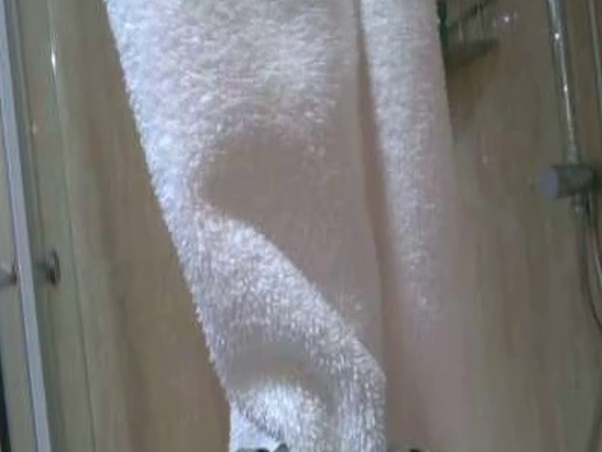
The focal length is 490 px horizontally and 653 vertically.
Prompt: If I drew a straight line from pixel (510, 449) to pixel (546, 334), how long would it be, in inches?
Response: Best guess: 8.0 inches.

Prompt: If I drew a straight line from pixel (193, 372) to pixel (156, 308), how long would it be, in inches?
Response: Best guess: 4.2 inches.

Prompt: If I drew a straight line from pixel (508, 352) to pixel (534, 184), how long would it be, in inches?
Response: Best guess: 10.0 inches.

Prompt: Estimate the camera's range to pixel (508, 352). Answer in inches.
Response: Close to 38.0 inches.

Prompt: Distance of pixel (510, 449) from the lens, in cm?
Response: Close to 96.3 centimeters.

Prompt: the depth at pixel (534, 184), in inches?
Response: Looks like 35.8 inches.

